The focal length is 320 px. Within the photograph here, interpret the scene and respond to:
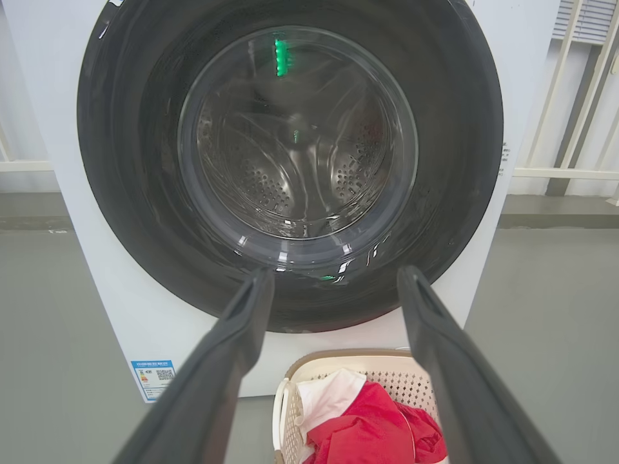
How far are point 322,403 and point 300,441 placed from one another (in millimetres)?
62

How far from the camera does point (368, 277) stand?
1.467ft

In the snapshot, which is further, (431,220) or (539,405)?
(539,405)

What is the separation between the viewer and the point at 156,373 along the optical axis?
566mm

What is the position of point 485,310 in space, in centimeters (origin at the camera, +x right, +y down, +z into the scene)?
(48.7, 21.9, 83.6)

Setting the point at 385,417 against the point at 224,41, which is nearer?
the point at 224,41

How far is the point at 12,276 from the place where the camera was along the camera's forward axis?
3.150 ft

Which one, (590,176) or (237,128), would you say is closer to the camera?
(237,128)

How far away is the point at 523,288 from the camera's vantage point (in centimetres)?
91.9

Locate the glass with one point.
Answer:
(295,142)

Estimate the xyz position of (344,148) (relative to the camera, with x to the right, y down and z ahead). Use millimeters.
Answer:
(48, -112, 417)

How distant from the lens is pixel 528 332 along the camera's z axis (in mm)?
757

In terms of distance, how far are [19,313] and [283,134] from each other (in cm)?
88.4

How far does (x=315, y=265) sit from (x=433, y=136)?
24.6cm

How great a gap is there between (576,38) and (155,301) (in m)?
1.699

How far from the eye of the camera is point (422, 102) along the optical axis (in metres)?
0.351

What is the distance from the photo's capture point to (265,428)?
0.571 meters

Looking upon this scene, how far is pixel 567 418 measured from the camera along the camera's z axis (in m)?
0.553
